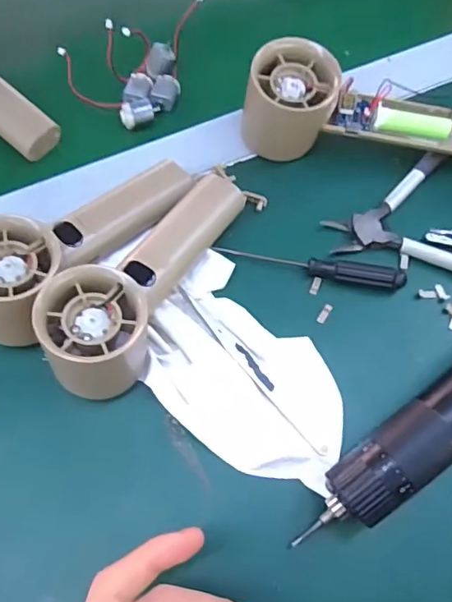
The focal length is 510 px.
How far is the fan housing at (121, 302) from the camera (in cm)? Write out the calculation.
Opposite edges: (213, 173), (77, 397)
Physical span: about 15.5 cm
Span in the image = sqrt((213 - 77)^2 + (397 - 173)^2) = 262 px
Distance = focal length * physical span / span in the image = 510 * 15.5 / 262 = 30.2 cm
